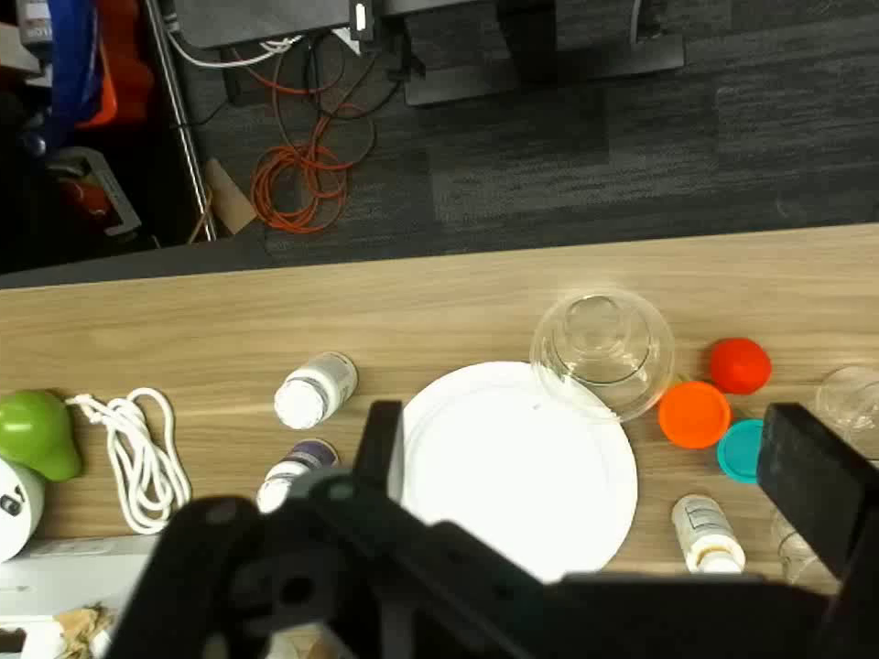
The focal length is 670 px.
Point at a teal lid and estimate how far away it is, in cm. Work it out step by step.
Location: (737, 449)
Opposite edges: (735, 481), (740, 420)
Size in the image = sqrt((740 - 735)^2 + (481 - 420)^2) = 61 px
Actual size: about 4.8 cm
Depth = focal length * actual size / size in the image = 670 * 4.8 / 61 = 52.7 cm
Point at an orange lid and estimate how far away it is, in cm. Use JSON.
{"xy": [695, 414], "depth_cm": 50.7}
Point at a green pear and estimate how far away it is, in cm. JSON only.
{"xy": [33, 432], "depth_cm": 60.1}
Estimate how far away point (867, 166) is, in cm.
146.6
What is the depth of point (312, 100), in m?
1.625
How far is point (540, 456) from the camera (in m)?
0.586
